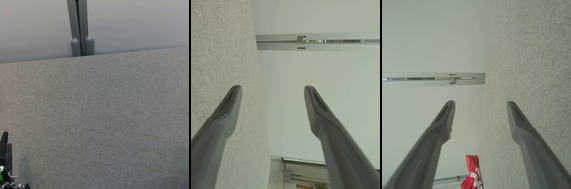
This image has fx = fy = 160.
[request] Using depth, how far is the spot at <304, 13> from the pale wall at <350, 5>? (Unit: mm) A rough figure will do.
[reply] 172
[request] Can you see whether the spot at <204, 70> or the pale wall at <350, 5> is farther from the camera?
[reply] pale wall at <350, 5>
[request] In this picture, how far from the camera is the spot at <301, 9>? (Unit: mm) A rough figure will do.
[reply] 599
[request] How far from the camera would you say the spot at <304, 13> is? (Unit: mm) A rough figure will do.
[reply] 609
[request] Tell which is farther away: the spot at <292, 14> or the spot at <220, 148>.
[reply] spot at <292, 14>
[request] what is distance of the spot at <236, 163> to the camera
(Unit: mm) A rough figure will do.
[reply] 281
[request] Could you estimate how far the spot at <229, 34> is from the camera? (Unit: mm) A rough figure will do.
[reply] 224
